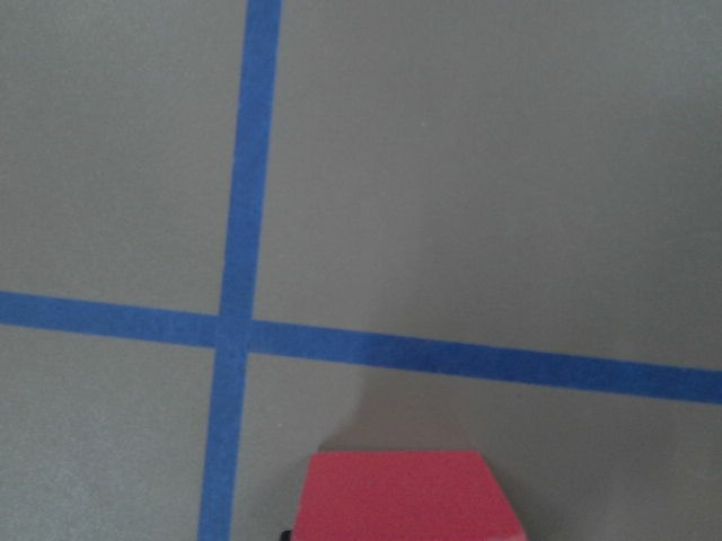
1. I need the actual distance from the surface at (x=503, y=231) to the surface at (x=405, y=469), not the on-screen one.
That's roughly 7.2cm.
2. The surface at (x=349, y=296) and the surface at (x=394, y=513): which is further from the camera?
the surface at (x=349, y=296)
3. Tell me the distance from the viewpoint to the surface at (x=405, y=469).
It's about 14.3cm away.
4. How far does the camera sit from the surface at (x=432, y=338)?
It's roughly 15.4cm from the lens.
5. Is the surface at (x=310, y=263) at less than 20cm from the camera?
Yes.
